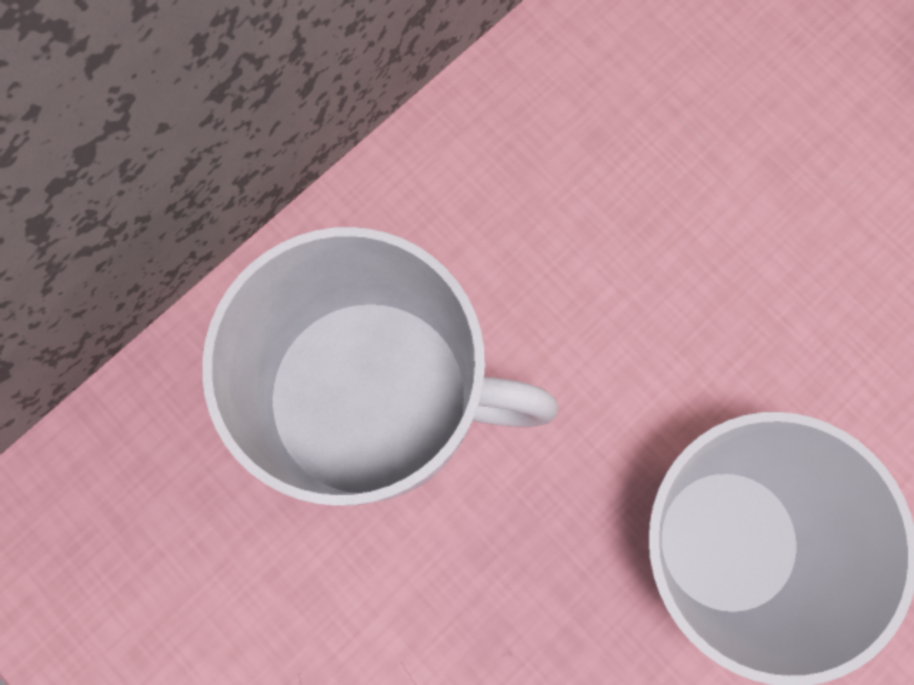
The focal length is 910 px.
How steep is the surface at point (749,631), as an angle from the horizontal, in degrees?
76

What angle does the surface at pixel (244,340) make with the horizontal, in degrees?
88

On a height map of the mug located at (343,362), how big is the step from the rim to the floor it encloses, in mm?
83

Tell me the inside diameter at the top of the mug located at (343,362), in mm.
84

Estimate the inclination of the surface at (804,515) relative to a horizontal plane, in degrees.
75

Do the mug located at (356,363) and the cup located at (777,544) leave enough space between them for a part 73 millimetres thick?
No.

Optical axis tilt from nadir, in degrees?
11

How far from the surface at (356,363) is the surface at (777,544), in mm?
183

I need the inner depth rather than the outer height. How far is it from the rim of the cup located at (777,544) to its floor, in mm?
62

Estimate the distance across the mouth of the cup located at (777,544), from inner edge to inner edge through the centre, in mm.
82

